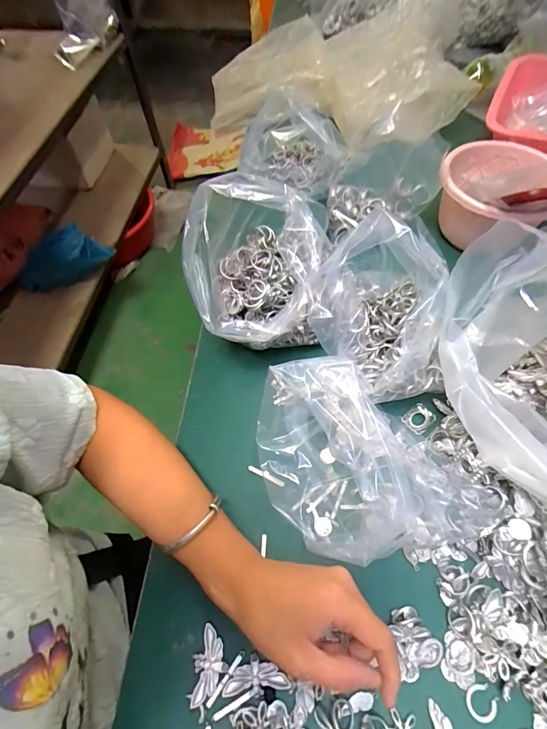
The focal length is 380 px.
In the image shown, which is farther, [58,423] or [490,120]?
[490,120]

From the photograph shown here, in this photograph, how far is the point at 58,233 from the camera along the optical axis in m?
0.92

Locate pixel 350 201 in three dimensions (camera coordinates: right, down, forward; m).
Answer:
(0.103, -0.218, 0.506)

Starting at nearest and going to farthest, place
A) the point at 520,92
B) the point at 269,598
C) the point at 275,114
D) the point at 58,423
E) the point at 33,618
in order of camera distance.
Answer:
the point at 33,618 < the point at 269,598 < the point at 58,423 < the point at 275,114 < the point at 520,92

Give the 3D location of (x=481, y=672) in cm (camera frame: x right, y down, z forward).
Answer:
(15.5, 23.0, 28.3)

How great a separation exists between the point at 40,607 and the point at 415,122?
76.5cm

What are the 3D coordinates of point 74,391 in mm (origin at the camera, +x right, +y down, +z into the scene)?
(-169, 23, 319)

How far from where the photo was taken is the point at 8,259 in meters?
1.05

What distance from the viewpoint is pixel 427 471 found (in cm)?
34.4

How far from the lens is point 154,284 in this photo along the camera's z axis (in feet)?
4.52

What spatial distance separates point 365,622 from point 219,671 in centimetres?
13.1

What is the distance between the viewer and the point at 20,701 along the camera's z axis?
0.18 m

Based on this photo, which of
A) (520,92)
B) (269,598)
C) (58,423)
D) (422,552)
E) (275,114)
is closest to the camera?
(269,598)

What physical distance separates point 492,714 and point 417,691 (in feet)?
0.17

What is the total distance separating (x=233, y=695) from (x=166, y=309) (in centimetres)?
121.9

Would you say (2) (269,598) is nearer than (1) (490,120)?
Yes

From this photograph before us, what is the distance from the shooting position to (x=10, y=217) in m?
1.12

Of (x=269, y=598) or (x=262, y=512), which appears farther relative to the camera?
(x=262, y=512)

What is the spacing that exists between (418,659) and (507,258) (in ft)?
1.05

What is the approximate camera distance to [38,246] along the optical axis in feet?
3.41

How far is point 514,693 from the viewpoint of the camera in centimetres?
27.9

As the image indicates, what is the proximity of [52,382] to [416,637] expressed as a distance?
0.35m

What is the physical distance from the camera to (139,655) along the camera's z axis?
294 mm
